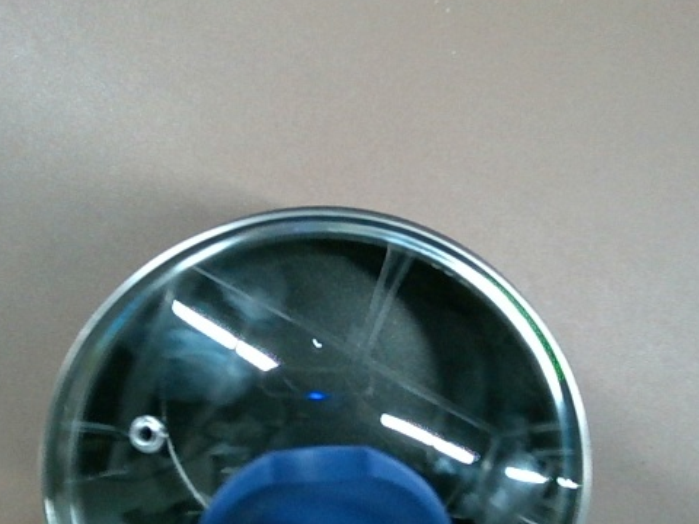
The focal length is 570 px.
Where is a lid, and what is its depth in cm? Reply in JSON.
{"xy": [300, 328], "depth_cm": 22.6}
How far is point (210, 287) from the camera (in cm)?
18.5
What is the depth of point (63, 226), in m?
0.24
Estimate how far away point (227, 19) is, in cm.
23.5
